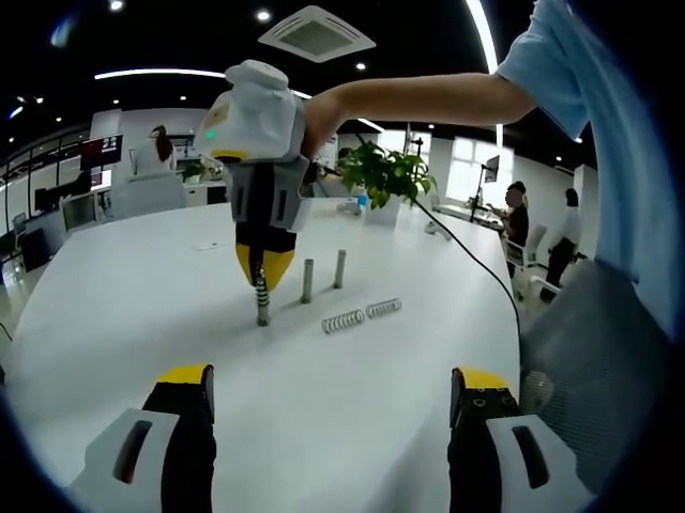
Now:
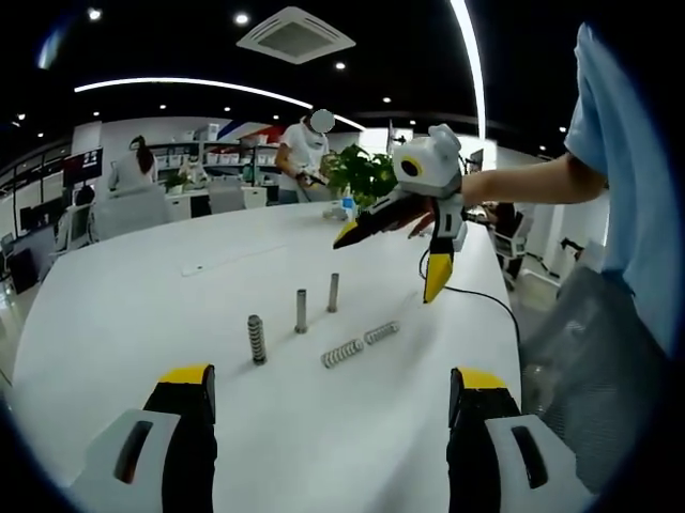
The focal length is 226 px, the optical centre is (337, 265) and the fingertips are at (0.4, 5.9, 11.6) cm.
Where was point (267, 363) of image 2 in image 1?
[270, 326]
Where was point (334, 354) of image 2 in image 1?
[335, 321]
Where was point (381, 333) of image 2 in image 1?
[383, 309]
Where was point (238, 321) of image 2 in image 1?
[246, 290]
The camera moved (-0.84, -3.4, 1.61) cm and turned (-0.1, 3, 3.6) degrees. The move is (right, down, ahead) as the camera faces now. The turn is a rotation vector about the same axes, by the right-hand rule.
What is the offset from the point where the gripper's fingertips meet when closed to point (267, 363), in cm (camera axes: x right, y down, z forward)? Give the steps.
In image 1: (270, 326)
Lens distortion: too large to triangulate
Depth ≈ 21.9 cm
Right of the camera ≈ -7.6 cm
Down from the camera ≈ 10.6 cm
From the fingertips = (right, down, depth) - fingertips = (-7.6, 10.6, 21.9) - (0.4, 5.9, 11.6) = (-8.0, 4.7, 10.3) cm
If I closed now, would that point be between the fingertips? no
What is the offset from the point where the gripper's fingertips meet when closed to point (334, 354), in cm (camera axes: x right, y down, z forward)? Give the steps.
In image 1: (335, 321)
Lens distortion: too large to triangulate
Depth ≈ 23.6 cm
Right of the camera ≈ -0.3 cm
Down from the camera ≈ 9.8 cm
From the fingertips = (right, down, depth) - fingertips = (-0.3, 9.8, 23.6) - (0.4, 5.9, 11.6) = (-0.7, 3.9, 12.0) cm
If I closed now, would that point be between the fingertips? no
